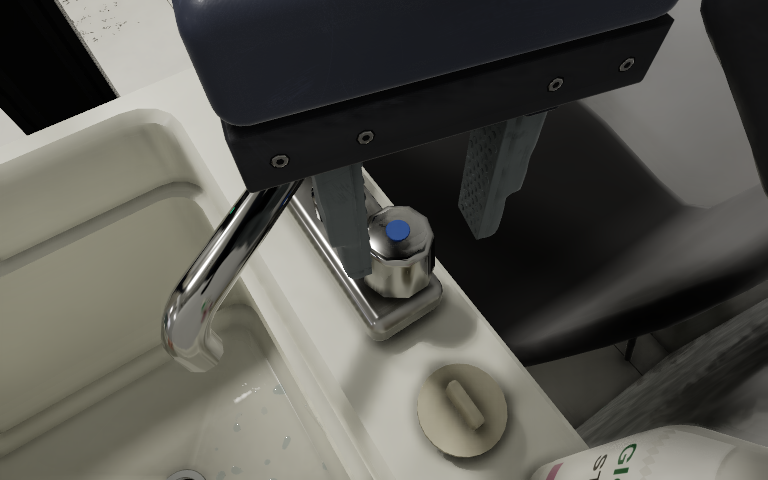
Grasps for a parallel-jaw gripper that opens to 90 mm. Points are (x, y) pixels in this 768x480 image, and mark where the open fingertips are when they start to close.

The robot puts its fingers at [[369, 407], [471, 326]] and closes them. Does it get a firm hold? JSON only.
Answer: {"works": false, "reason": "slips"}

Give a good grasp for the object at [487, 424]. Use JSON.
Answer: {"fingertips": [[407, 372], [517, 454]]}

